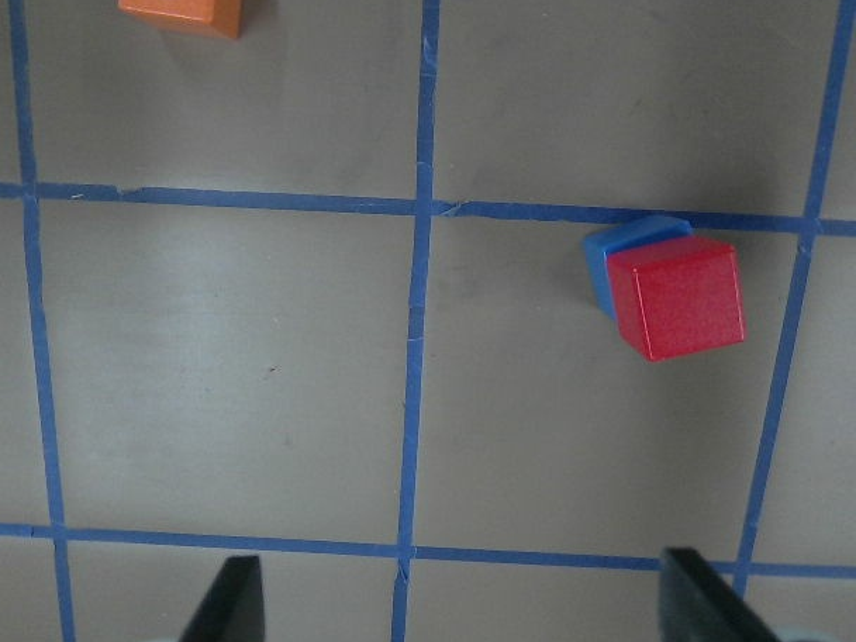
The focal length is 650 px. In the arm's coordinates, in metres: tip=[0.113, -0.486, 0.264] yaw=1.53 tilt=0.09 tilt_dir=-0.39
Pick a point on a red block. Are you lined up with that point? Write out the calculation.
Red block: at (676, 287)
Where the gripper would land: (440, 347)
Error right in the picture ≈ 0.113 m
Error up in the picture ≈ 0.050 m
Picture right, in the arm's axes = (cos(yaw), sin(yaw)) = (cos(1.53), sin(1.53)) = (0.041, 0.999)
Picture up, in the arm's axes = (-sin(yaw), cos(yaw)) = (-0.999, 0.041)
Move = error right × picture right + error up × picture up = 0.113 × (0.041, 0.999) + 0.050 × (-0.999, 0.041) = (-0.045, 0.115) m
Goal = tip + move = (0.113, -0.486) + (-0.045, 0.115) = (0.068, -0.371) m
Distance to move = √((-0.045)² + 0.115²) = 0.123 m
Lined up (within 0.02 m)? 0.123 ≥ 0.02, so no
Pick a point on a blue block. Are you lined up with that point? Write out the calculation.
Blue block: at (653, 228)
Where the gripper would land: (440, 347)
Error right in the picture ≈ 0.119 m
Error up in the picture ≈ 0.077 m
Picture right, in the arm's axes = (cos(yaw), sin(yaw)) = (cos(1.53), sin(1.53)) = (0.041, 0.999)
Picture up, in the arm's axes = (-sin(yaw), cos(yaw)) = (-0.999, 0.041)
Move = error right × picture right + error up × picture up = 0.119 × (0.041, 0.999) + 0.077 × (-0.999, 0.041) = (-0.072, 0.122) m
Goal = tip + move = (0.113, -0.486) + (-0.072, 0.122) = (0.041, -0.364) m
Distance to move = √((-0.072)² + 0.122²) = 0.142 m
Lined up (within 0.02 m)? 0.142 ≥ 0.02, so no
